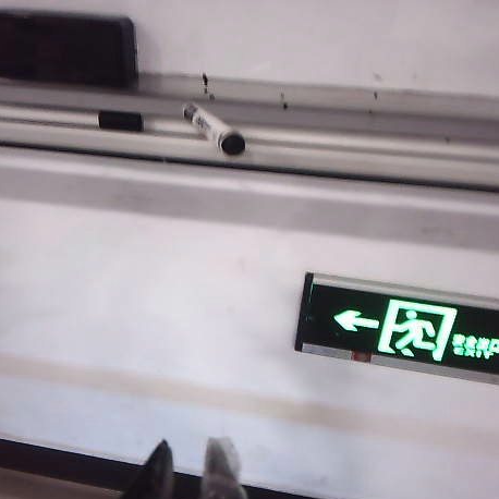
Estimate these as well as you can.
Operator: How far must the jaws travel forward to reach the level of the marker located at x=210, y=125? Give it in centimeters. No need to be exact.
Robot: 28 centimeters
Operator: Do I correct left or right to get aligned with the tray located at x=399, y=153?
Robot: Right
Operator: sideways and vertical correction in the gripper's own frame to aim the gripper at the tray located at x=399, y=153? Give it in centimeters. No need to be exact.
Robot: Right by 13 centimeters; down by 4 centimeters
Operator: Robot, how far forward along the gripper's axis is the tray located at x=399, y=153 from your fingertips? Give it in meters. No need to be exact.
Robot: 0.30 meters
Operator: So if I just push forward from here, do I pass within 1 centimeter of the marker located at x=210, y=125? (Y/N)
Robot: N
